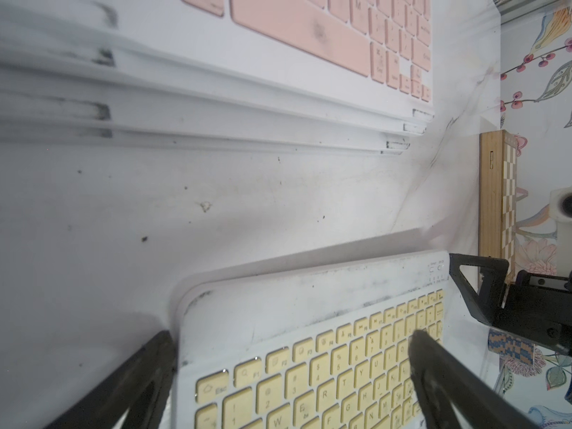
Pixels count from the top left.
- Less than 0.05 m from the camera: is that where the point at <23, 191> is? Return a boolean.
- false
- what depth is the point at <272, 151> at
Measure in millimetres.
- Roughly 124 mm.
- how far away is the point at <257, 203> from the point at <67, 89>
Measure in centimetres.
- Close to 7.6 cm.
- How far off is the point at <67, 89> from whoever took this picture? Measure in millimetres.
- It's roughly 67 mm from the lens.
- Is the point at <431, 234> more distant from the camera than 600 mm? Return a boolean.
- false
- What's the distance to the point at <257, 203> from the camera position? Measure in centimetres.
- Somewhere near 12.1 cm.
